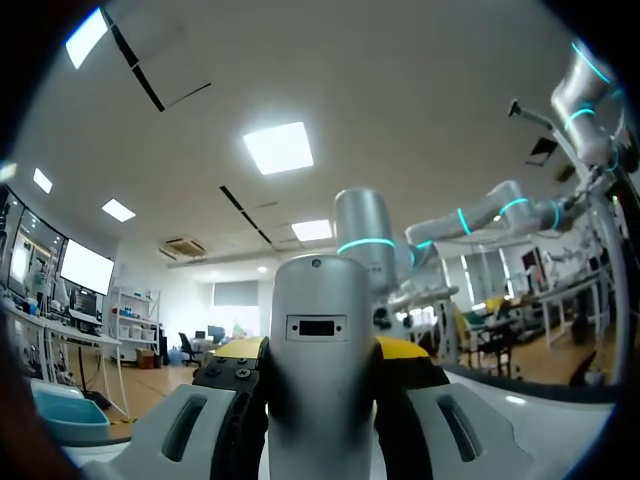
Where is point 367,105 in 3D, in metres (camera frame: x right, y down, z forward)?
(0.379, -1.276, 1.565)

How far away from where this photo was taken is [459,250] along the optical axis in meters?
4.355

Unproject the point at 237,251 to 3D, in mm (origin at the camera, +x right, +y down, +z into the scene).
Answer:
(-1805, 78, 4109)

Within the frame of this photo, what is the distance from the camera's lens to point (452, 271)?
447.9 cm

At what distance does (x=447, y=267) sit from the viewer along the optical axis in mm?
4592

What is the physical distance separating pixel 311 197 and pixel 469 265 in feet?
13.116

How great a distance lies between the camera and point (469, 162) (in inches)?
84.96

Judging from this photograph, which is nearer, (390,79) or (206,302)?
(390,79)

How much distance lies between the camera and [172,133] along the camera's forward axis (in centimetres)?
144.5

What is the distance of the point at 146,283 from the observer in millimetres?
3470

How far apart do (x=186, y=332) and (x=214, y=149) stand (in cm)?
472.3

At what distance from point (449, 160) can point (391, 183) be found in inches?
33.54

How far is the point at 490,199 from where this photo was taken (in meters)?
0.546

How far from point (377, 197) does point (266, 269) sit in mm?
4745

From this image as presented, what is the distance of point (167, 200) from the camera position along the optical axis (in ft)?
7.526

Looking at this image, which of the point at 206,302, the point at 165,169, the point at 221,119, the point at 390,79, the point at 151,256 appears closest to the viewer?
the point at 390,79

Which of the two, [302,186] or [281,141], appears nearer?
[281,141]

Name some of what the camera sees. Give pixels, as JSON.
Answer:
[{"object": "probe", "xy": [316, 341]}]
